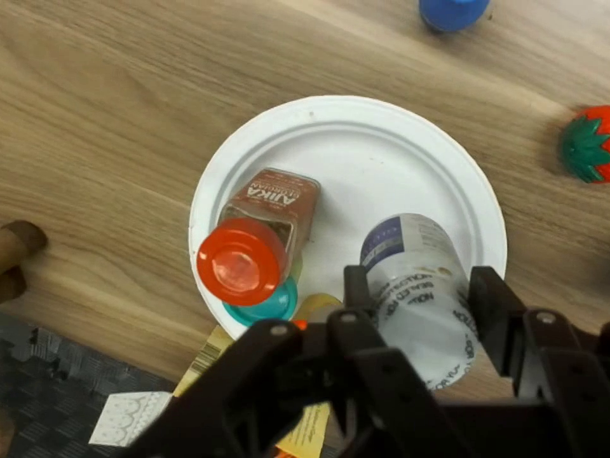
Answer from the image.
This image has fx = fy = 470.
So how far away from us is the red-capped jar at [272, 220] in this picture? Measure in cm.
24.6

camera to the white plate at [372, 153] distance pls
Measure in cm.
30.4

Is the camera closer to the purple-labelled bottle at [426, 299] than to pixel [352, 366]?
no

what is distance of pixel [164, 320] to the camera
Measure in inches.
15.7

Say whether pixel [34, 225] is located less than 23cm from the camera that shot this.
no

